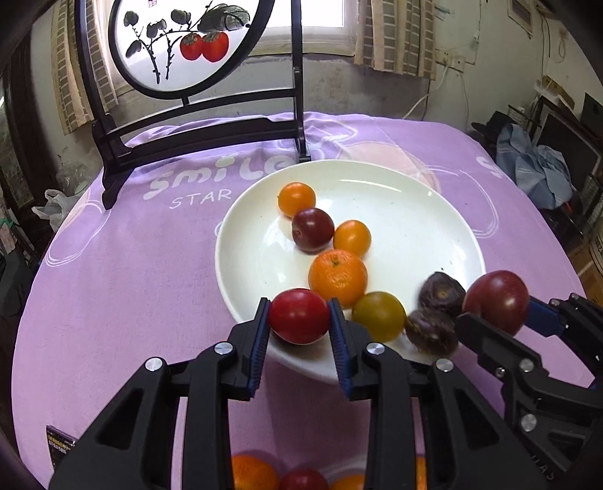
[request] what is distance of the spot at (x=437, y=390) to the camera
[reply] Along the camera's viewing axis, the spot at (x=437, y=390) is 0.052 m out.
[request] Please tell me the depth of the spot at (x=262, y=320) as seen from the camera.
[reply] In this image, the depth of the spot at (x=262, y=320) is roughly 0.098 m.
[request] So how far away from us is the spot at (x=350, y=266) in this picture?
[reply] Along the camera's viewing axis, the spot at (x=350, y=266) is 0.163 m out.
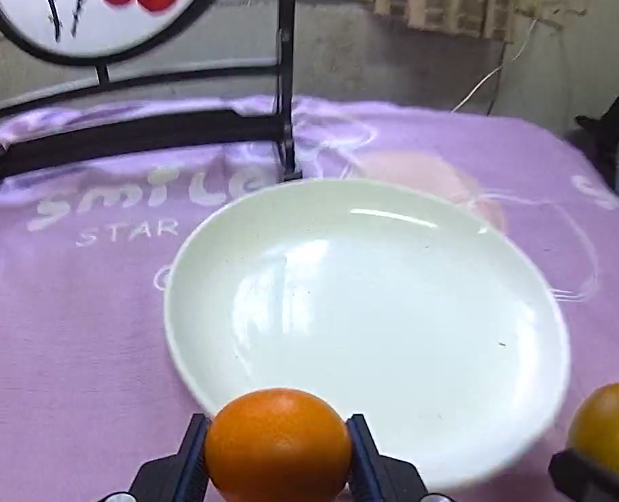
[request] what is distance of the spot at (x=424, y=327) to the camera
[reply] Along the camera's viewing axis, the spot at (x=424, y=327) is 0.261 m out.
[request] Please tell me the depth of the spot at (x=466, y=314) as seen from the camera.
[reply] In this image, the depth of the spot at (x=466, y=314) is roughly 0.272 m.
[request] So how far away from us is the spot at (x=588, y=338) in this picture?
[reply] Along the camera's viewing axis, the spot at (x=588, y=338) is 0.267 m out.
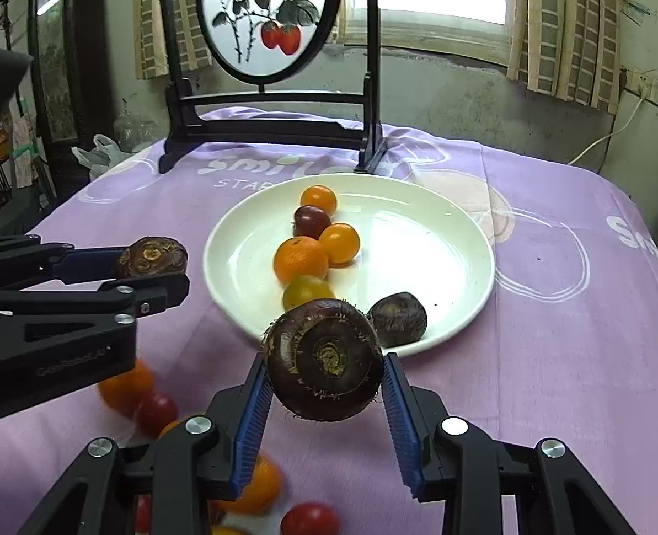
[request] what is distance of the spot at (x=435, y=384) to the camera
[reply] Along the camera's viewing axis, the spot at (x=435, y=384) is 0.218 m out.
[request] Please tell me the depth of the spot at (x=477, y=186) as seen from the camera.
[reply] In this image, the depth of the spot at (x=477, y=186) is roughly 0.398 m.
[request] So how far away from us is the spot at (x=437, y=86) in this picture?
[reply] Along the camera's viewing axis, the spot at (x=437, y=86) is 0.897 m out.
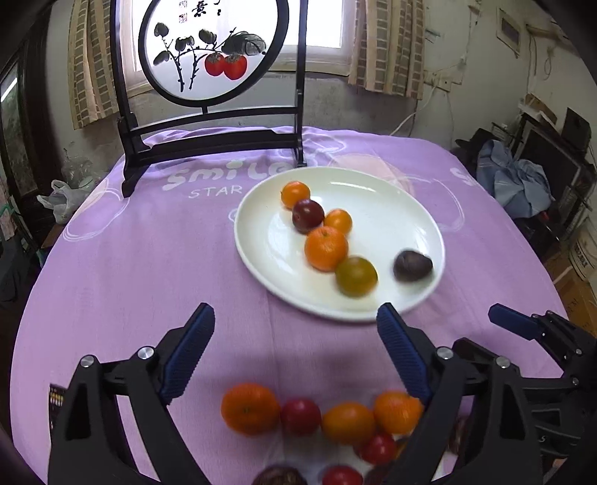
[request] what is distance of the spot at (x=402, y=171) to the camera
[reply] Along the camera's viewing axis, the spot at (x=402, y=171) is 0.395 m out.
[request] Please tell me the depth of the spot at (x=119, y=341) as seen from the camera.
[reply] In this image, the depth of the spot at (x=119, y=341) is roughly 0.171 m.
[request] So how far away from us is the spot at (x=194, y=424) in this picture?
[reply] Along the camera's viewing axis, the spot at (x=194, y=424) is 0.133 m out.
